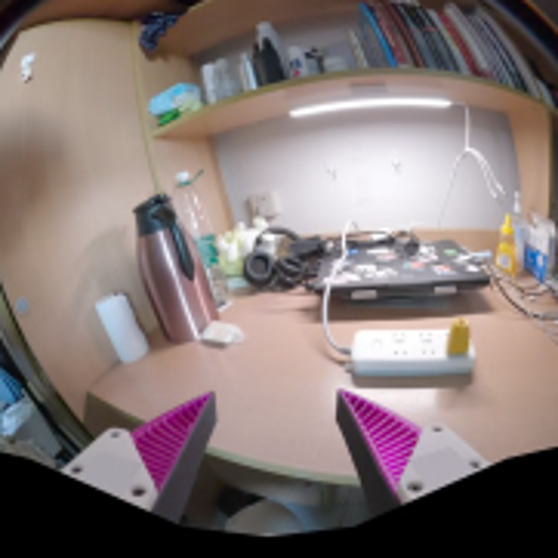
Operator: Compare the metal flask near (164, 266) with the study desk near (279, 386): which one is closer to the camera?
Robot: The study desk is closest.
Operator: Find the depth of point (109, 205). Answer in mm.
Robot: That's 466 millimetres.
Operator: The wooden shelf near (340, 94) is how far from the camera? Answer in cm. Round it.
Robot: Looks like 47 centimetres.
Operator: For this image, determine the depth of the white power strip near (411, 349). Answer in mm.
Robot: It's roughly 322 millimetres from the lens.
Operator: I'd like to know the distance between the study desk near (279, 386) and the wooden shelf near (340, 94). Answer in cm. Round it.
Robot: Looks like 58 centimetres.
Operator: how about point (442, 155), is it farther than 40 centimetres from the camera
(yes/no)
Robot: yes
